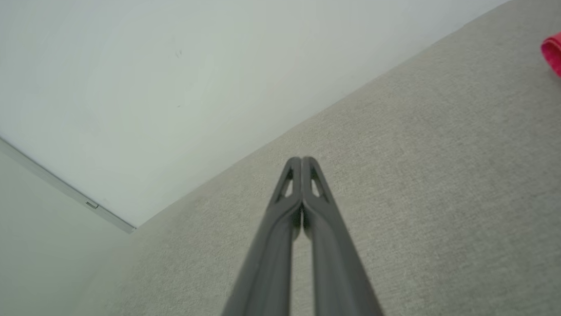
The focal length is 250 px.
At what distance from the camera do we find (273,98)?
0.643 m

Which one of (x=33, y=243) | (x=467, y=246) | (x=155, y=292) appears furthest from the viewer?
(x=33, y=243)

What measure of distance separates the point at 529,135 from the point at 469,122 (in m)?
0.050

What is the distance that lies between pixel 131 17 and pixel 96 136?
388mm

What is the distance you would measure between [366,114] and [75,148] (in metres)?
0.893

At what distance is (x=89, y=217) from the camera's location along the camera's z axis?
921mm

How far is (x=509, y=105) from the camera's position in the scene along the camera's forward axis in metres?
0.210

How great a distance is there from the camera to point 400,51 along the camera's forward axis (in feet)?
1.781

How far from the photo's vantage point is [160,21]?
0.577m

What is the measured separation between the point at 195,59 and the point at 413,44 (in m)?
0.505

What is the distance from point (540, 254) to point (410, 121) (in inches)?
6.80

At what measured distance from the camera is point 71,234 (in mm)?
849

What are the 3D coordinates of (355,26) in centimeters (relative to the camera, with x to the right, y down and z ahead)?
(16.3, -28.5, 52.8)

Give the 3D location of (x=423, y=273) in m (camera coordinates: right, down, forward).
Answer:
(0.097, 0.079, 0.167)

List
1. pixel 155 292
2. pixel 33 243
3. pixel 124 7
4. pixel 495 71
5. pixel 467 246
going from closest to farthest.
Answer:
pixel 467 246 → pixel 495 71 → pixel 155 292 → pixel 124 7 → pixel 33 243

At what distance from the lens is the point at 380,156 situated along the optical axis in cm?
26.6

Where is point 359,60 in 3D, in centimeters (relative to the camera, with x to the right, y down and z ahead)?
(18.1, -22.4, 56.5)

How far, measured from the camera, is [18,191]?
0.786m

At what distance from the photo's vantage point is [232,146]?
739mm

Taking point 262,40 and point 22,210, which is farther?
point 22,210

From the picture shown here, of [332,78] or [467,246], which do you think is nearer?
[467,246]

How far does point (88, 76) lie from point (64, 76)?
69 millimetres

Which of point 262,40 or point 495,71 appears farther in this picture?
point 262,40
